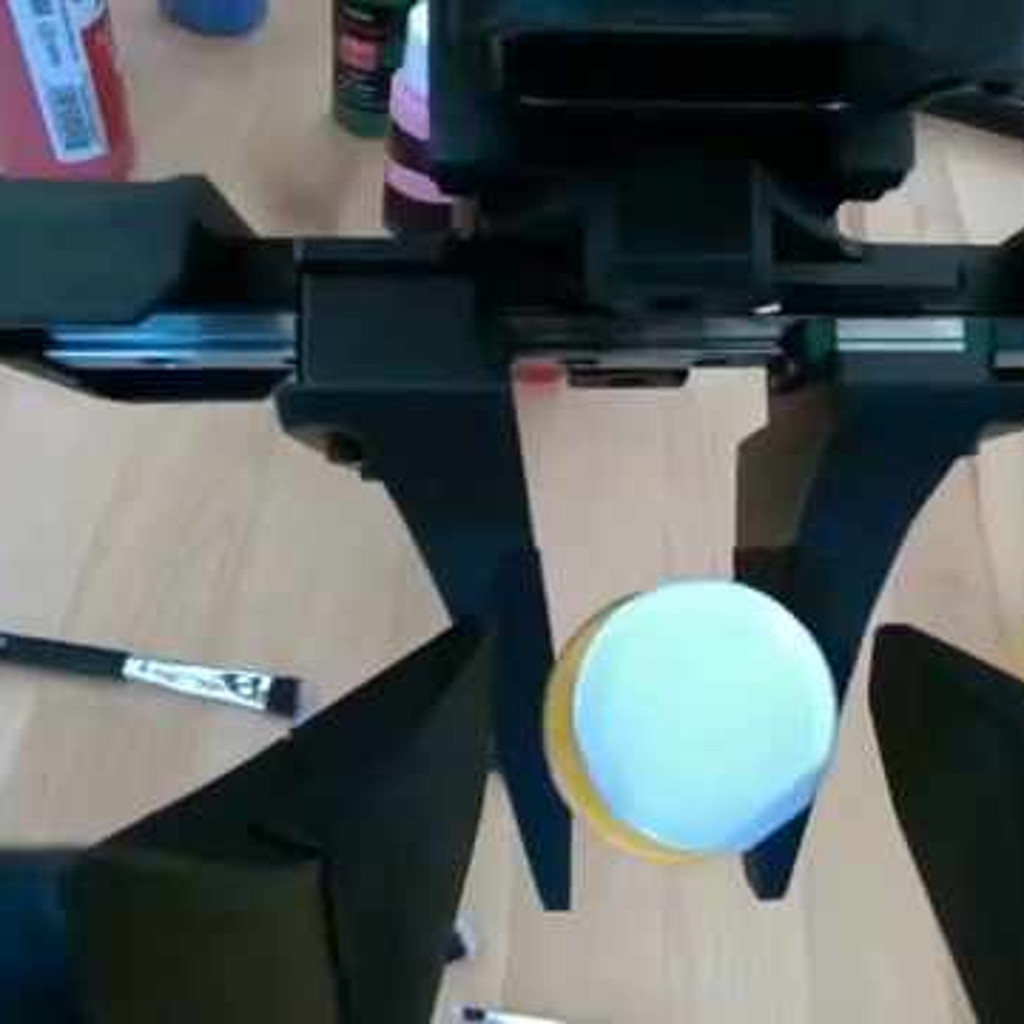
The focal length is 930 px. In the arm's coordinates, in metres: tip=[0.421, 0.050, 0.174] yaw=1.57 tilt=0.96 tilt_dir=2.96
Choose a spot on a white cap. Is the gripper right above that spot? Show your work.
White cap: pixel (704, 686)
Where the gripper would land: (696, 662)
Gap right in the picture: about -0.004 m
Gap up in the picture: about -0.008 m
Picture right, in the arm's axes = (cos(yaw), sin(yaw)) = (cos(1.57), sin(1.57)) = (0.001, 1.000)
Picture up, in the arm's axes = (-sin(yaw), cos(yaw)) = (-1.000, 0.001)
Move = gap right * picture right + gap up * picture up = -0.004 * (0.001, 1.000) + (-0.008) * (-1.000, 0.001) = (0.008, -0.004) m
Goal = tip + move = (0.421, 0.050) + (0.008, -0.004) = (0.429, 0.046) m
Length of the move = sqrt(0.008^2 + (-0.004)^2) = 0.009 m
Lined up (within 0.02 m)? 0.009 < 0.02, so yes
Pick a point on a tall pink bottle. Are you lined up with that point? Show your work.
Tall pink bottle: pixel (32, 44)
Where the gripper would land: (696, 662)
Gap right in the picture: about -0.177 m
Gap up in the picture: about 0.247 m
Picture right, in the arm's axes = (cos(yaw), sin(yaw)) = (cos(1.57), sin(1.57)) = (0.001, 1.000)
Picture up, in the arm's axes = (-sin(yaw), cos(yaw)) = (-1.000, 0.001)
Move = gap right * picture right + gap up * picture up = -0.177 * (0.001, 1.000) + 0.247 * (-1.000, 0.001) = (-0.247, -0.177) m
Goal = tip + move = (0.421, 0.050) + (-0.247, -0.177) = (0.174, -0.127) m
Length of the move = sqrt((-0.247)^2 + (-0.177)^2) = 0.304 m
Lined up (within 0.02 m)? 0.304 >= 0.02, so no
